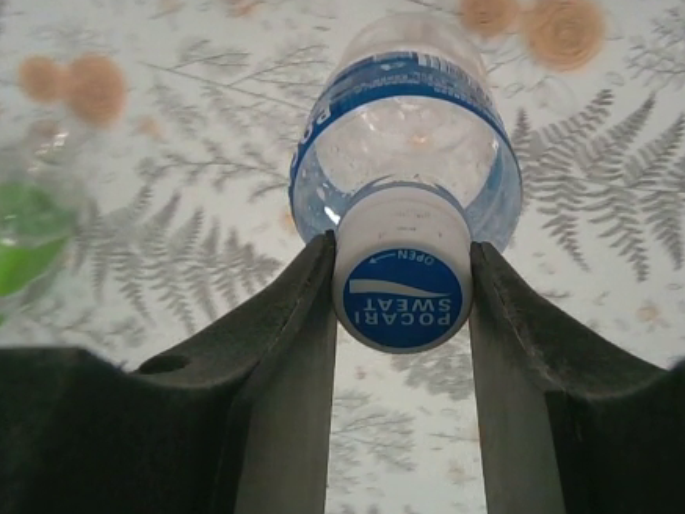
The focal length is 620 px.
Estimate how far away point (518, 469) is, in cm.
8.1
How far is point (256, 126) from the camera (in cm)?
37.0
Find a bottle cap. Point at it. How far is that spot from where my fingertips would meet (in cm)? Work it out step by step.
Where the fingertips would meet: at (406, 250), depth ≈ 14.9 cm
Bottle cap: at (402, 268), depth ≈ 12.5 cm
Ahead = object depth − fingertip depth = 12.5 − 14.9 = -2.4 cm
Right of the fingertips ≈ -0.1 cm
Down from the fingertips ≈ 0.1 cm
Distance = √(ahead² + right² + down²) = √((-2.4)² + (-0.1)² + 0.1²) = 2.4 cm
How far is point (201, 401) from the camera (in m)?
0.049
